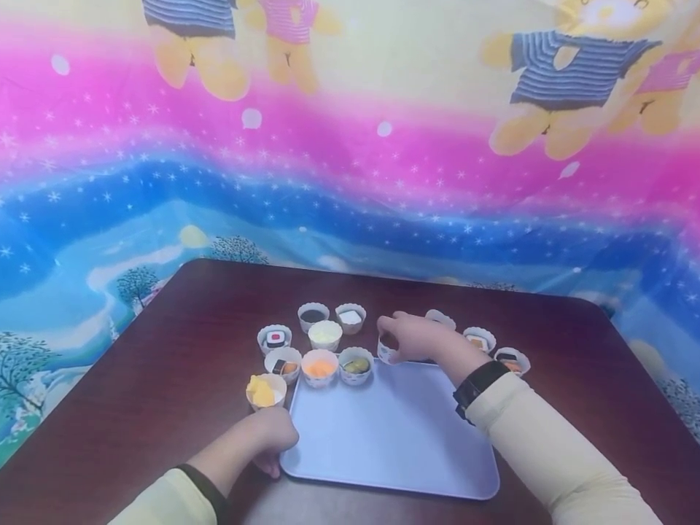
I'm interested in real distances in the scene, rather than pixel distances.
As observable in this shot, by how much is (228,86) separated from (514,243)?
64.8 centimetres

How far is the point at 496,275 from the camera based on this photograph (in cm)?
80.2

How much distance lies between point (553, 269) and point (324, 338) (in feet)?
1.79

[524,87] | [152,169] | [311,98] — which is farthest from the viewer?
[152,169]

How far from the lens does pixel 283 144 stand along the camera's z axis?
2.187 feet

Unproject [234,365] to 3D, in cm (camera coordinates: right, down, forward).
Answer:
(-20.3, 20.3, 60.8)

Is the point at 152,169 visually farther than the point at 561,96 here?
Yes

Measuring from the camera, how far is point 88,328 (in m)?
0.55

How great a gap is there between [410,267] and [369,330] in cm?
19.3

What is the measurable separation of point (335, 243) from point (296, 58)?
39.3 centimetres

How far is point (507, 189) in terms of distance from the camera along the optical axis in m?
0.66

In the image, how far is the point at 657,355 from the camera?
2.219 ft

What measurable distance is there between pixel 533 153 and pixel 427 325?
393 millimetres

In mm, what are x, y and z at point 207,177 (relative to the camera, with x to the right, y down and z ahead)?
(-297, -197, 718)

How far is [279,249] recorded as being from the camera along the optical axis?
825mm

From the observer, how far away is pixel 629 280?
798 millimetres

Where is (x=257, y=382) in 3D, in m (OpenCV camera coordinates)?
(-0.143, 0.207, 0.534)

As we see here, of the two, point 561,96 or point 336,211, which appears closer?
point 561,96

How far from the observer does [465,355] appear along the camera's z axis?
433mm

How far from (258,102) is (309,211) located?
24.6cm

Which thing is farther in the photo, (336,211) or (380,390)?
(336,211)

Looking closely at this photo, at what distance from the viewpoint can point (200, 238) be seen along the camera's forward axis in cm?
82.2

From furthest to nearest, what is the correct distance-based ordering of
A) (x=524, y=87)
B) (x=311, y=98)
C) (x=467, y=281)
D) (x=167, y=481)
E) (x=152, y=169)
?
(x=467, y=281) > (x=152, y=169) > (x=311, y=98) > (x=524, y=87) > (x=167, y=481)
